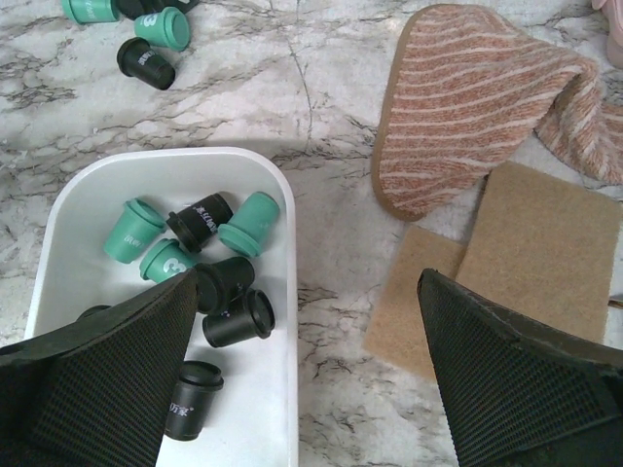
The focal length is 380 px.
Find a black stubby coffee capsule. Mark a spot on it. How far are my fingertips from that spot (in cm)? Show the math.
Where the fingertips would meet: at (299, 282), depth ≈ 14.9 cm
Black stubby coffee capsule: at (196, 223), depth ≈ 27.7 cm
Ahead = object depth − fingertip depth = 27.7 − 14.9 = 12.8 cm
Right of the fingertips ≈ -8.0 cm
Down from the fingertips ≈ -2.7 cm
Distance = √(ahead² + right² + down²) = √(12.8² + (-8.0)² + (-2.7)²) = 15.3 cm
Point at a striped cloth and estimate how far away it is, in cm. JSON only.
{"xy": [474, 83], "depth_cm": 28.7}
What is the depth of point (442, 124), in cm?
30.3
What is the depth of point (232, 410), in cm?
26.6
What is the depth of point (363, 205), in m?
0.306
